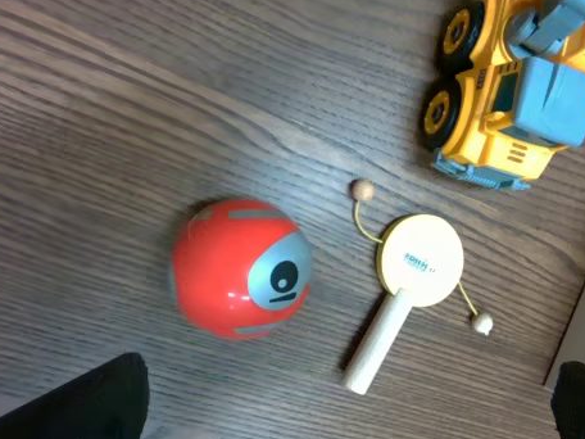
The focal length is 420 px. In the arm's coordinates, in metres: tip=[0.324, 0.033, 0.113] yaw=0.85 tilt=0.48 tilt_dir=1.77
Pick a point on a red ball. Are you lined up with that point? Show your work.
Red ball: pixel (241, 257)
Where the gripper would land: (296, 297)
Error right in the picture ≈ -0.022 m
Error up in the picture ≈ 0.017 m
Picture right, in the arm's axes = (cos(yaw), sin(yaw)) = (cos(0.85), sin(0.85)) = (0.660, 0.751)
Picture up, in the arm's axes = (-sin(yaw), cos(yaw)) = (-0.751, 0.660)
Move = error right · picture right + error up · picture up = -0.022 · (0.660, 0.751) + 0.017 · (-0.751, 0.660) = (-0.027, -0.005) m
Goal = tip + move = (0.324, 0.033) + (-0.027, -0.005) = (0.297, 0.028) m
Length of the move = √((-0.027)² + (-0.005)²) = 0.027 m
Lined up (within 0.02 m)? 0.027 ≥ 0.02, so no
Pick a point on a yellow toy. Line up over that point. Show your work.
Yellow toy: pixel (509, 109)
Where the gripper would land: (296, 297)
Error right in the picture ≈ 0.089 m
Error up in the picture ≈ 0.076 m
Picture right, in the arm's axes = (cos(yaw), sin(yaw)) = (cos(0.85), sin(0.85)) = (0.660, 0.751)
Picture up, in the arm's axes = (-sin(yaw), cos(yaw)) = (-0.751, 0.660)
Move = error right · picture right + error up · picture up = 0.089 · (0.660, 0.751) + 0.076 · (-0.751, 0.660) = (0.002, 0.117) m
Goal = tip + move = (0.324, 0.033) + (0.002, 0.117) = (0.326, 0.150) m
Length of the move = √(0.002² + 0.117²) = 0.117 m
Already lined up (within 0.02 m)? 0.117 ≥ 0.02, so no
